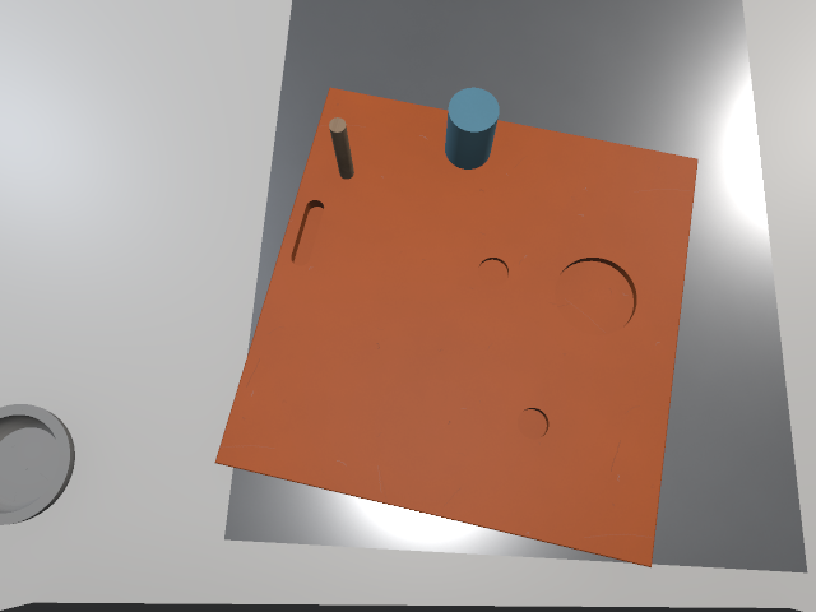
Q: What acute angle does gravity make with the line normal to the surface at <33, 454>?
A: 0 degrees
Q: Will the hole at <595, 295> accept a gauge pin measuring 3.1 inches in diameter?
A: no
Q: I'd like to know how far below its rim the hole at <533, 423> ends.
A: 0.2 inches
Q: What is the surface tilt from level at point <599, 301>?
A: 0 degrees
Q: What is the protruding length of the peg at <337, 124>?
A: 1.7 inches
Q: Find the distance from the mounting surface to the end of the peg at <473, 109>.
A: 1.4 inches
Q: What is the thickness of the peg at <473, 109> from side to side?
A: 0.9 inches
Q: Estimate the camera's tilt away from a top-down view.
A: 17 degrees
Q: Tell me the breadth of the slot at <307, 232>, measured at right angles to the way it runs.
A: 0.4 inches
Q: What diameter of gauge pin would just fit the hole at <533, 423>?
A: 0.6 inches
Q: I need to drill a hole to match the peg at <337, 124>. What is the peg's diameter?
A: 0.3 inches
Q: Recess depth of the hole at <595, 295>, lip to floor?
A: 0.2 inches
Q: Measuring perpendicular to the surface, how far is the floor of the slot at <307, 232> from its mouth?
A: 0.3 inches
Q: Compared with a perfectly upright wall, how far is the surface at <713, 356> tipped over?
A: 90 degrees
